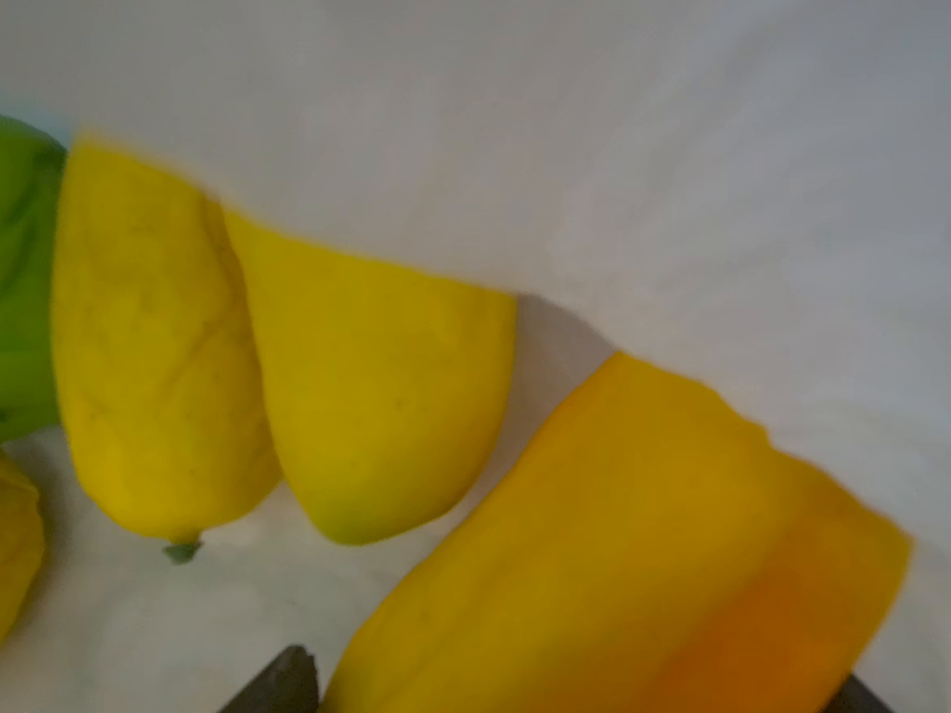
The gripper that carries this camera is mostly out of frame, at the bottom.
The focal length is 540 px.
Query: How far is the orange-yellow fruit located at (611, 606) from me, looking through this camera (mm)?
Result: 70 mm
Query: What left/right and up/down correction puts the orange-yellow fruit located at (611, 606) dead ahead of the jaws (mm)?
Result: 9 mm to the right and 30 mm up
